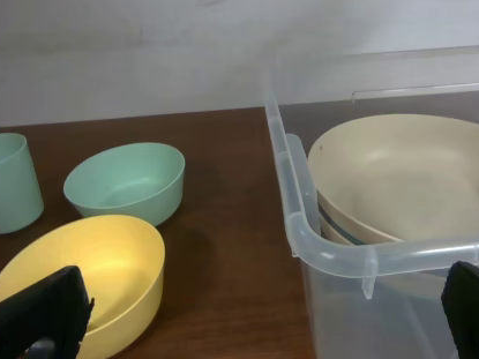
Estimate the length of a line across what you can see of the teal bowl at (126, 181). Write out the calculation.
Physical span: about 11.4 cm
Opposite edges: (70, 173), (181, 187)
Span in the image = sqrt((181 - 70)^2 + (187 - 173)^2) = 112 px
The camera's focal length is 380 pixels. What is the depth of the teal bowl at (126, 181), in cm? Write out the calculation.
Depth = focal length * physical span / span in the image = 380 * 11.4 / 112 = 38.7 cm
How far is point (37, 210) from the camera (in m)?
0.394
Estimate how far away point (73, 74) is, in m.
0.583
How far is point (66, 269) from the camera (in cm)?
8.9
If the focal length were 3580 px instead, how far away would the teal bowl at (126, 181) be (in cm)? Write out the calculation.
Depth = focal length * physical span / span in the image = 3580 * 11.4 / 112 = 364.4 cm
